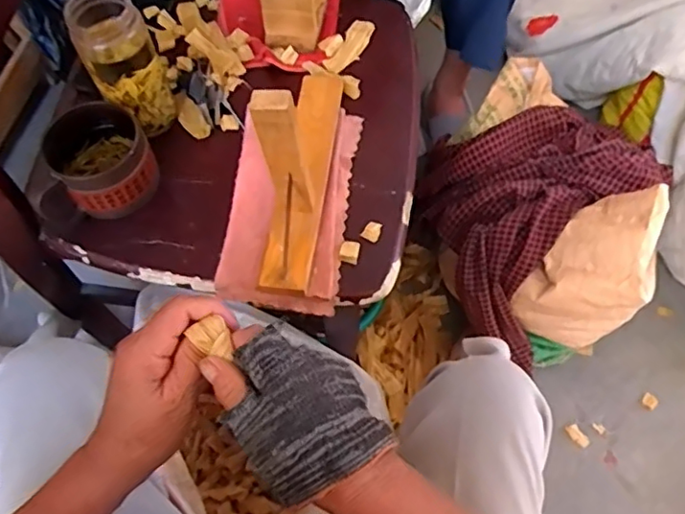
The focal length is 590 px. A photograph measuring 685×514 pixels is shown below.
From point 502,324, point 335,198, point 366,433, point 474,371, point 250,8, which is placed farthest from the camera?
point 502,324

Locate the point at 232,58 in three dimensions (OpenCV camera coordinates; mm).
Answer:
(-130, -233, 693)

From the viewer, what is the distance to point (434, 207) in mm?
952

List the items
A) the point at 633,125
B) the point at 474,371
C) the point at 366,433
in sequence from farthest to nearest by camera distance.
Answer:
the point at 633,125, the point at 474,371, the point at 366,433

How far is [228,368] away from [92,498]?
0.12 m

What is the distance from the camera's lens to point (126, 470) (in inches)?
14.27

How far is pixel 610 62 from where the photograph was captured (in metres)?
1.07

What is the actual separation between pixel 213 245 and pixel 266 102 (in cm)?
19.6

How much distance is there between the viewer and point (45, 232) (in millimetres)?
621

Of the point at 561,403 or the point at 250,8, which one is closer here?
the point at 250,8

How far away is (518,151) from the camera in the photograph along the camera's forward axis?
2.941 ft

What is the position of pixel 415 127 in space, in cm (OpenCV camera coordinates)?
(8.3, -14.7, 66.7)

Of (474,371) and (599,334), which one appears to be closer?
(474,371)

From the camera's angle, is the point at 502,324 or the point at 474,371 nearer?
the point at 474,371

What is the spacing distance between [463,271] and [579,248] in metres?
0.16

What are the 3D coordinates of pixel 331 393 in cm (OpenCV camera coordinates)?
(-0.6, 8.2, 35.3)

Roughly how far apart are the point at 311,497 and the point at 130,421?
4.66 inches

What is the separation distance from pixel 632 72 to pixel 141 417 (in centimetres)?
99.1

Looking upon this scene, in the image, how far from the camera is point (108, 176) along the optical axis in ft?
1.89

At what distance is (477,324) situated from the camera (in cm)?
88.9

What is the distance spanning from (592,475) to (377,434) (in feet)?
2.35

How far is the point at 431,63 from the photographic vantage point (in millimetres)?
1330

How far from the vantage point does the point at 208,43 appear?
0.72m
